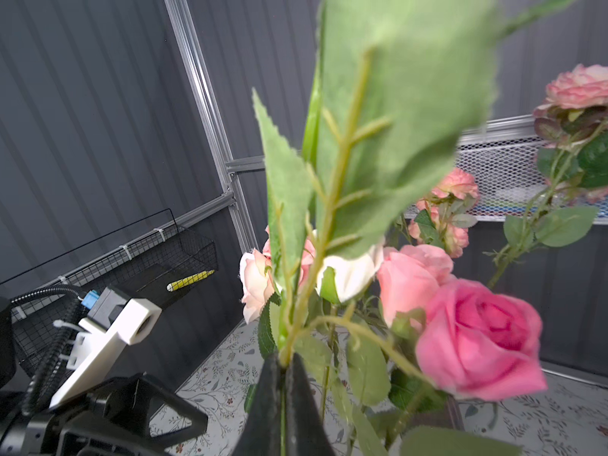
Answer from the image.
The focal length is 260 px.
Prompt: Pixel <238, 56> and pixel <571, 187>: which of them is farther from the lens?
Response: pixel <238, 56>

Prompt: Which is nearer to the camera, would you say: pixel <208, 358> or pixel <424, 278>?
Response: pixel <424, 278>

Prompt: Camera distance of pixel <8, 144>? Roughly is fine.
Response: 0.42 metres

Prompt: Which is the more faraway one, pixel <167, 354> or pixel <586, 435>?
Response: pixel <167, 354>

